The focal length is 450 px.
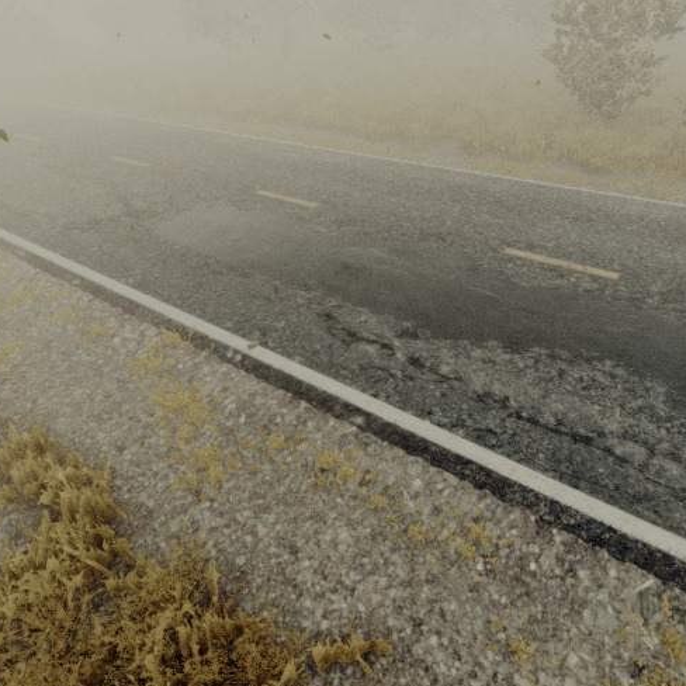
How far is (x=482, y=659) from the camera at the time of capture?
288 cm

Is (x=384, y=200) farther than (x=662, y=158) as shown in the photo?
No

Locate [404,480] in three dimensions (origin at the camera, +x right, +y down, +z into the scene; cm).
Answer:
(52, 117, 388)

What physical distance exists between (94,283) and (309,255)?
315cm

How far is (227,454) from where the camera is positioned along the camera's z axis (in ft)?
13.7

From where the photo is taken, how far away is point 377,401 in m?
4.45

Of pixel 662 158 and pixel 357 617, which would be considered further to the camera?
pixel 662 158

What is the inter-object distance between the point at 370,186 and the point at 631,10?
27.5 feet

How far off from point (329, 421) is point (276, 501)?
3.10 feet

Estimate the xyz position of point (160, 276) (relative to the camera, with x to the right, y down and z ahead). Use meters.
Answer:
(-2.65, -0.98, 6.51)

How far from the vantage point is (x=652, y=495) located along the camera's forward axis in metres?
3.54

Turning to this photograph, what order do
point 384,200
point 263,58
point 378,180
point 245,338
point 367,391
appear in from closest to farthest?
point 367,391
point 245,338
point 384,200
point 378,180
point 263,58

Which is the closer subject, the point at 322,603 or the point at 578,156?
the point at 322,603

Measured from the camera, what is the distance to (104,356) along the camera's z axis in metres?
5.38

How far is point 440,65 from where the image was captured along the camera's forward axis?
918 inches

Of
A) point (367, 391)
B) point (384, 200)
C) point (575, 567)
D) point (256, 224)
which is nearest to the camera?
point (575, 567)

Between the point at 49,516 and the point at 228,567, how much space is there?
1427 mm

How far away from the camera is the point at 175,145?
12054mm

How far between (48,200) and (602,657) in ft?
35.9

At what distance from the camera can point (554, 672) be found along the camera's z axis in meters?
2.81

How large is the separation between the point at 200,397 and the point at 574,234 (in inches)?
238

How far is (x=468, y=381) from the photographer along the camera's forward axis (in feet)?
15.0

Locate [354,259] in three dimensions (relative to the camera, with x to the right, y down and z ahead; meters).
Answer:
(0.17, -1.23, 6.57)
